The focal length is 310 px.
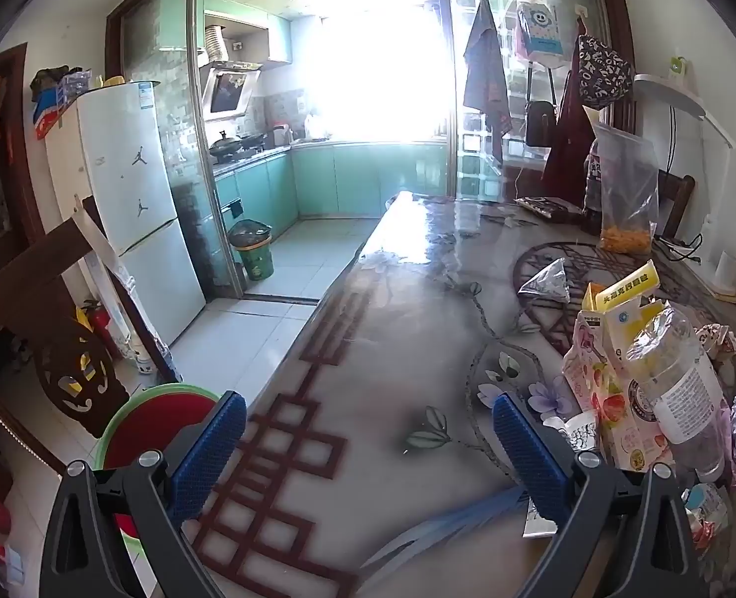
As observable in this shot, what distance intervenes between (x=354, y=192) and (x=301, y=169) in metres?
0.556

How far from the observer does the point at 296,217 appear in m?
2.900

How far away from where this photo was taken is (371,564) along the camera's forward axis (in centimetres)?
13.3

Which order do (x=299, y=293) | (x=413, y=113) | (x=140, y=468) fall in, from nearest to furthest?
(x=140, y=468)
(x=299, y=293)
(x=413, y=113)

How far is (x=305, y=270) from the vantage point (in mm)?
2047

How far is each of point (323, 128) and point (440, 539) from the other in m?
3.221

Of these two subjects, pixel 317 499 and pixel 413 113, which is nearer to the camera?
pixel 317 499

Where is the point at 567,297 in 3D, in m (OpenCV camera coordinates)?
(0.244, -0.004, 0.317)

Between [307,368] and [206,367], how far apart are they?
1302mm

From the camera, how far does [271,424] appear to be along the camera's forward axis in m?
0.228

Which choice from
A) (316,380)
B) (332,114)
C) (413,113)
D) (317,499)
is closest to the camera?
(317,499)

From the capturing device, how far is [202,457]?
0.070 m

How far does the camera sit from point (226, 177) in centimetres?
183.0

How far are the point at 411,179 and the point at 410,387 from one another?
254.9 centimetres

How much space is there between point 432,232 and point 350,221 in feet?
7.801

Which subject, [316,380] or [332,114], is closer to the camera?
[316,380]

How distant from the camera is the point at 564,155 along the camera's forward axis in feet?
2.828

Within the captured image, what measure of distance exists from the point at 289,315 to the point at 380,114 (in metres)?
2.192

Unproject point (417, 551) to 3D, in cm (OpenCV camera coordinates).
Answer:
(3.0, 15.5, 13.8)

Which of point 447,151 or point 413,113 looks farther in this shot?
point 413,113

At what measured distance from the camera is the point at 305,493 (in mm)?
178

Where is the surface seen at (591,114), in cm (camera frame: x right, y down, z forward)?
(88.2, -74.7, 79.6)

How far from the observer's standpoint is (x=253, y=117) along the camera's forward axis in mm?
2674
